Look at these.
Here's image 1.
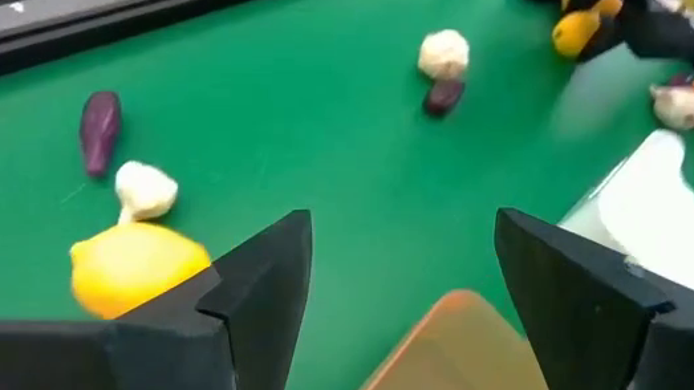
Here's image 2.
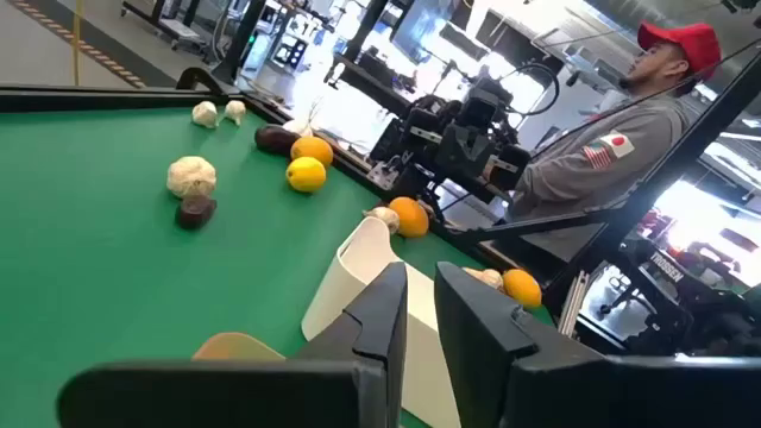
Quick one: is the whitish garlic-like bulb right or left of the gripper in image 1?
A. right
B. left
B.
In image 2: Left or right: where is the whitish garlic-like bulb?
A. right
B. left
B.
